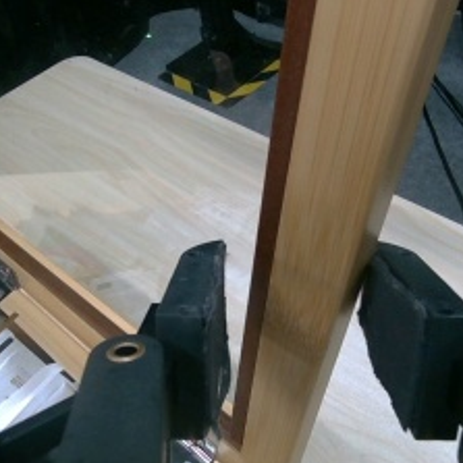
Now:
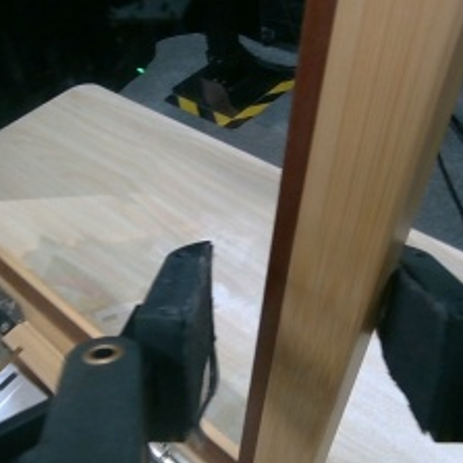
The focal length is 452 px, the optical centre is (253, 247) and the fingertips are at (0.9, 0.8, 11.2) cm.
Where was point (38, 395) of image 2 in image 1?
[35, 360]
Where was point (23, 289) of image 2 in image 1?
[18, 257]
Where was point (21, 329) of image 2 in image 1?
[16, 295]
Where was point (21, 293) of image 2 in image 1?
[16, 261]
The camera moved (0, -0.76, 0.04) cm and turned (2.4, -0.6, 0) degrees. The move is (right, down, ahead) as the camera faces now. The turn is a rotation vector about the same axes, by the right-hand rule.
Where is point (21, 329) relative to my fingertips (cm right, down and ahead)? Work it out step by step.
Match in image 1: (16, 295)
Lens distortion: small
Corrected for the turn = (16, 295) rotated by (-2.4, 0.6, 0) degrees = (21, 314)
Disparity in y = 314 - 329 = -15 px
Pixels from centre = 314 - 247 = 67 px
Depth = (focal length * move down - pixels from centre * move ahead) / disparity = (452 * (-0.76) - 67 * 0.04) / (-15) = (-343.52 - 2.68) / (-15) = -346.2 / (-15) = 23.1 cm
Right of the camera = (x - centre x) * depth / focal length = (21 - 253) * 23.1 / 452 = -11.9 cm
Down from the camera = (y - centre y) * depth / focal length = (329 - 247) * 23.1 / 452 = 4.2 cm
Offset = (right, down, depth) - fingertips = (-11.9, 4.2, 23.1) - (0.9, 0.8, 11.2) = (-12.8, 3.4, 11.9) cm
If I closed now, would that point be between the fingertips? no
